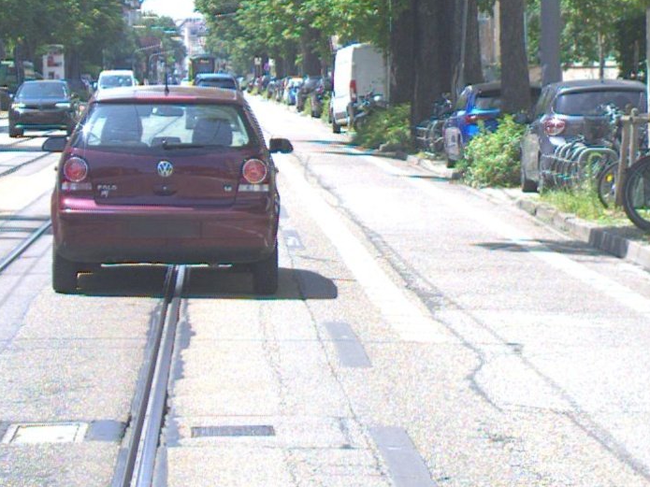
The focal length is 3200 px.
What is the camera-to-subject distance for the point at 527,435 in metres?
13.9

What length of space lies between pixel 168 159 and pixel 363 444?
28.1 feet

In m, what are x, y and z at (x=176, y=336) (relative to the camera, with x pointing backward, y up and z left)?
(-18.43, -0.53, 0.85)

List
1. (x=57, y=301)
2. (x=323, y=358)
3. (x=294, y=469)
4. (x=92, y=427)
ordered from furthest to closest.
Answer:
1. (x=57, y=301)
2. (x=323, y=358)
3. (x=92, y=427)
4. (x=294, y=469)

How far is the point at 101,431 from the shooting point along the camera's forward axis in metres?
13.8

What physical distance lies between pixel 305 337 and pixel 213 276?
3082 mm

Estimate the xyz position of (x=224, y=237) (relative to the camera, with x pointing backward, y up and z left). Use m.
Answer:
(-21.71, 0.04, 0.68)

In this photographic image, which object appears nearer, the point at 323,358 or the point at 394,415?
the point at 394,415

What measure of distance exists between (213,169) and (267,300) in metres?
0.96

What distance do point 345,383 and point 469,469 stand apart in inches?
134

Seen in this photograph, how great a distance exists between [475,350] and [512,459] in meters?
5.14

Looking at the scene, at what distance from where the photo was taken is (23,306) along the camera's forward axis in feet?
70.9

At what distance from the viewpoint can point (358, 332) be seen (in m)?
19.1

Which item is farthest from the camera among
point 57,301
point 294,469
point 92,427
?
point 57,301

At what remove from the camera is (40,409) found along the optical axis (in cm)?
1458

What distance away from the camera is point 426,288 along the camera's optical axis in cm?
2343

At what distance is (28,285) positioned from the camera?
23300mm

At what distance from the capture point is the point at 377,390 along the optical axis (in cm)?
1562

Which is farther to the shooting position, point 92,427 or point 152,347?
point 152,347

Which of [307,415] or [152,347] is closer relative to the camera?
[307,415]

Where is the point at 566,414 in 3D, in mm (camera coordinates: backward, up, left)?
(-14982, -792, -1124)

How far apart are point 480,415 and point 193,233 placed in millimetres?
7256

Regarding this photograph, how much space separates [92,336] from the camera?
60.8ft
